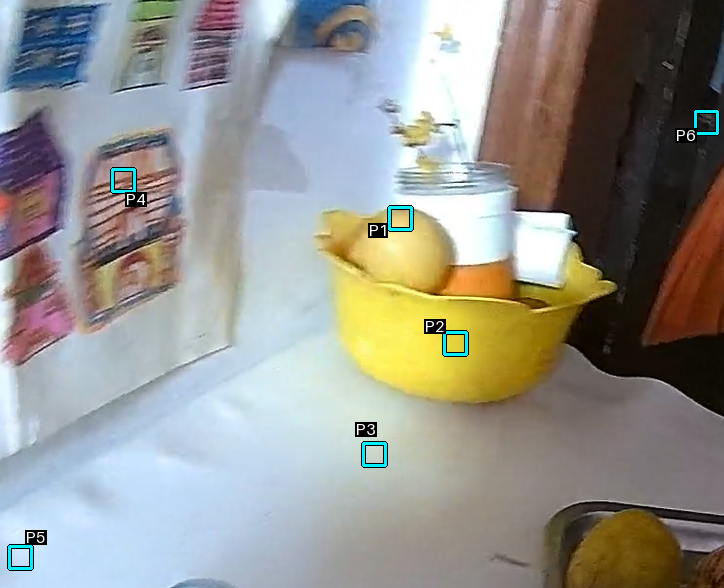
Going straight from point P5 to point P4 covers 7.9 inches.
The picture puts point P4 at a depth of 15.0 inches.
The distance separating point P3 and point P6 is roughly 24.6 inches.
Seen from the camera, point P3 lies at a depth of 17.3 inches.
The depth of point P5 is 12.5 inches.
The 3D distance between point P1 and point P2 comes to 3.5 inches.
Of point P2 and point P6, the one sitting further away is point P6.
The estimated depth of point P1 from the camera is 17.4 inches.
